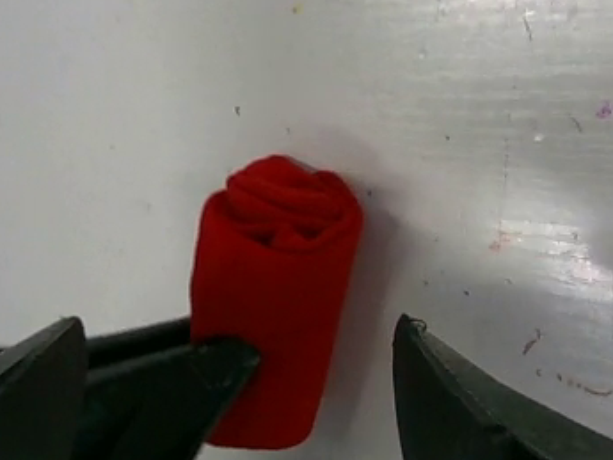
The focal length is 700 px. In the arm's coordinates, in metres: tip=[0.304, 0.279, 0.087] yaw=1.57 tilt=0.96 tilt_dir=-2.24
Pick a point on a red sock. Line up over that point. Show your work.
Red sock: at (279, 233)
Spot straight below the gripper: (441, 259)
Error right in the picture ≈ -0.034 m
Error up in the picture ≈ 0.006 m
Picture right, in the arm's axes = (cos(yaw), sin(yaw)) = (cos(1.57), sin(1.57)) = (0.001, 1.000)
Picture up, in the arm's axes = (-sin(yaw), cos(yaw)) = (-1.000, 0.001)
Move = error right * picture right + error up * picture up = -0.034 * (0.001, 1.000) + 0.006 * (-1.000, 0.001) = (-0.006, -0.034) m
Goal = tip + move = (0.304, 0.279) + (-0.006, -0.034) = (0.298, 0.245) m
Length of the move = sqrt((-0.006)^2 + (-0.034)^2) = 0.035 m
Lined up already (within 0.02 m)? 0.035 >= 0.02, so no
